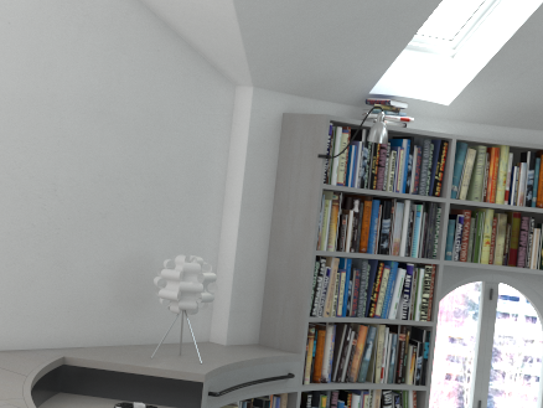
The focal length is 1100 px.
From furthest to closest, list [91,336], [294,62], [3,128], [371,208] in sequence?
[371,208], [294,62], [91,336], [3,128]

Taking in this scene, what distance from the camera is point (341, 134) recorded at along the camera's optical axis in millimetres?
6326

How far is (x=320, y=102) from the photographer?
6.64m

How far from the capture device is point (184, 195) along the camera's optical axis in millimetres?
6086

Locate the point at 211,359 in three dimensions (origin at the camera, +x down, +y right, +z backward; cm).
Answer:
(80, -31, -570)

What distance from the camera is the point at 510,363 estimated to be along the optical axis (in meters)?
24.2

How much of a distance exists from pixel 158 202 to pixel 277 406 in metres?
1.33

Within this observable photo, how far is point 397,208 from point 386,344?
32.3 inches

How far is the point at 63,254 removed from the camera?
5.51 meters

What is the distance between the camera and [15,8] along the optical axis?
517 cm

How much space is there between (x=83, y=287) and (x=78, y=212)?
0.38 metres

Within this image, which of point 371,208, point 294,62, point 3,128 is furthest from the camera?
point 371,208

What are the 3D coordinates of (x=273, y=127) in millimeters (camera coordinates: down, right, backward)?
(-448, 12, -6390)

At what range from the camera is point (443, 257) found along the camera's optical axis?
670 centimetres

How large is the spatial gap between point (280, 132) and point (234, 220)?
60 centimetres

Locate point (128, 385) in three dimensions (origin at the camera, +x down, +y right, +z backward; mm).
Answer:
(860, -680, -5262)

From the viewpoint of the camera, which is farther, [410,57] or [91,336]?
[410,57]

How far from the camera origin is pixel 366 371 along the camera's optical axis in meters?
6.58

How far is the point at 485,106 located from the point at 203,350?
7.94ft

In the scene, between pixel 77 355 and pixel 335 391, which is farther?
pixel 335 391

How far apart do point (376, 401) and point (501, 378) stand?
18.3 m

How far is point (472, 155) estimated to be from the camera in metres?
6.77
